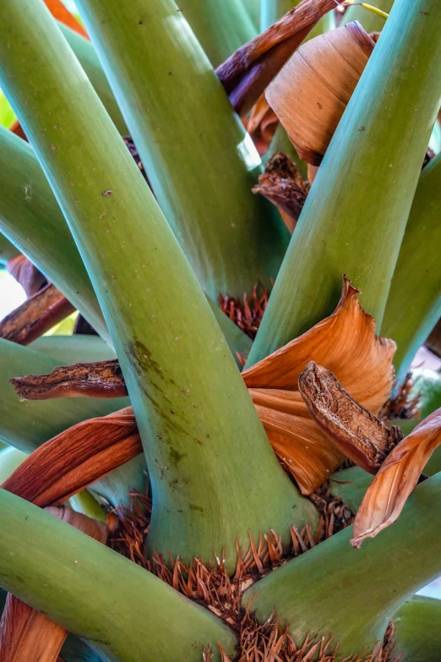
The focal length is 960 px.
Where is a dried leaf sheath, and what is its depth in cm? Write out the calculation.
Position in the image: (74, 382)
Endpoints: (14, 387), (122, 378)
Size in the image = √((122 - 14)² + (387 - 378)²) = 108 px
Real size ≈ 8.2 cm
Distance = focal length × real size / size in the image = 960 × 8.2 / 108 = 72.9 cm
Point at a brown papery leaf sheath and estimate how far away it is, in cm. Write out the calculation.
Position in the image: (286, 400)
Endpoints: (274, 448), (370, 319)
Size in the image = √((370 - 274)² + (448 - 319)²) = 161 px
Real size ≈ 12.5 cm
Distance = focal length × real size / size in the image = 960 × 12.5 / 161 = 74.5 cm
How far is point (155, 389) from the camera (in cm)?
69.0
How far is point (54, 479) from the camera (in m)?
0.733
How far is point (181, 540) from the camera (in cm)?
72.5
